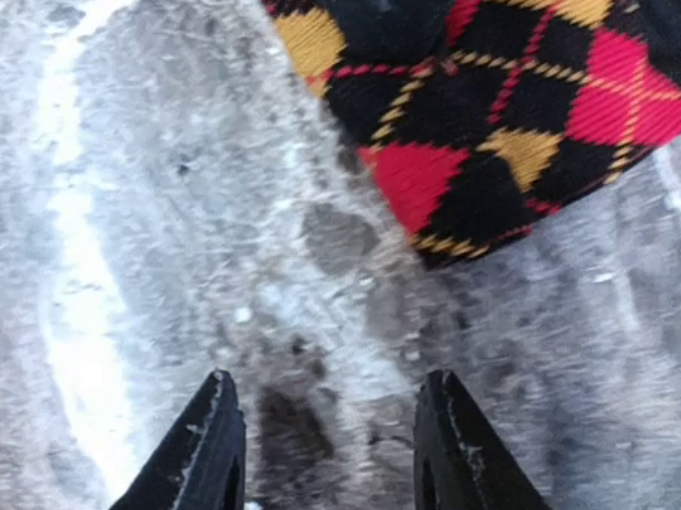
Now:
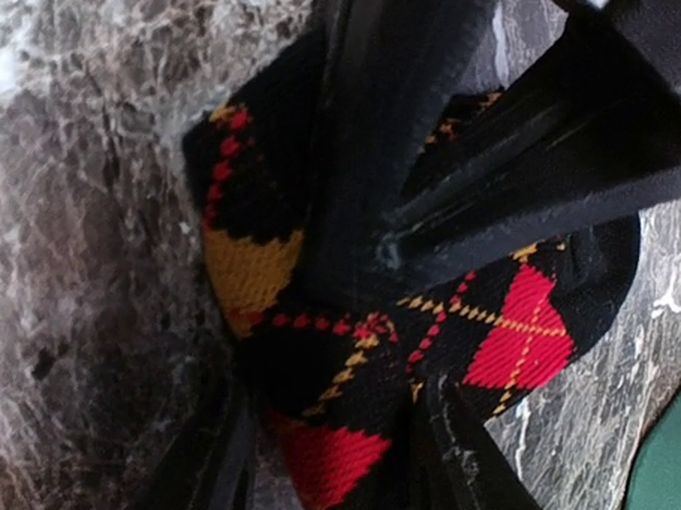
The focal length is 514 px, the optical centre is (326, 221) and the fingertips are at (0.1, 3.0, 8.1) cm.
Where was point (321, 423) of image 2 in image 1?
[391, 142]
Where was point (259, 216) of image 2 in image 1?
out of view
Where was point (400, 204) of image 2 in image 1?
out of view
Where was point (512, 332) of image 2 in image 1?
[610, 92]
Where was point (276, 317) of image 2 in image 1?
[340, 70]
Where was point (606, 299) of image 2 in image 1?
out of view
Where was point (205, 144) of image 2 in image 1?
out of view
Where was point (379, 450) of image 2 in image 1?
[454, 162]
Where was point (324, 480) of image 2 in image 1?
[404, 201]
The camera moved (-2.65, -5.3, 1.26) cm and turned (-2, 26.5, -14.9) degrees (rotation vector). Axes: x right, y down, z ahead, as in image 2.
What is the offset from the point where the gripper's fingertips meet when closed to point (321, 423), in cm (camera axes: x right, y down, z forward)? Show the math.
Match in image 1: (391, 142)
Lens distortion: small
Corrected for the turn = (391, 142) rotated by (2, -26.5, 14.9) degrees = (171, 108)
Disparity in y = 108 − 423 = -315 px
Pixels from centre = 108 − 221 = -113 px
Depth = (focal length × move down − pixels from centre × move ahead) / disparity = (514 × (-5.3) − (-113) × 1.26) / (-315) = (-2724.2 − (-142.38)) / (-315) = -2581.82 / (-315) = 8.2 cm
Right of the camera ≈ -0.1 cm
Down from the camera ≈ 3.4 cm
Offset = (right, down, depth) − fingertips = (-0.1, 3.4, 8.2) − (0.1, 3.0, 8.1) = (-0.2, 0.4, 0.1) cm
Between the fingers? yes
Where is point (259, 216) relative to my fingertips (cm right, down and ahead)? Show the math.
Match in image 1: out of view, so can't triangulate
Depth by eye ≈ 7.2 cm
Right of the camera = (x − centre x) × depth / focal length = (259 − 326) × 7.2 / 514 = -0.9 cm
Down from the camera = (y − centre y) × depth / focal length = (216 − 221) × 7.2 / 514 = -0.1 cm
Offset = (right, down, depth) − fingertips = (-0.9, -0.1, 7.2) − (0.1, 3.0, 8.1) = (-1.0, -3.1, -0.9) cm
Between the fingers? no
